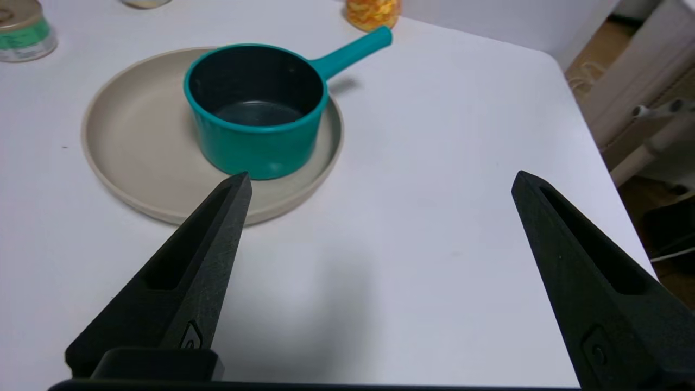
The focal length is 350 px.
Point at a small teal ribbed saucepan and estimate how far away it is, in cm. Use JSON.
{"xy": [254, 86], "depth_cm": 34.3}
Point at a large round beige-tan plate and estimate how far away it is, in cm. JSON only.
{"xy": [150, 164], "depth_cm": 29.2}
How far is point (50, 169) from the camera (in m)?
0.276
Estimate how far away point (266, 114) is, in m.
0.349
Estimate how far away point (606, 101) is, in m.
1.286
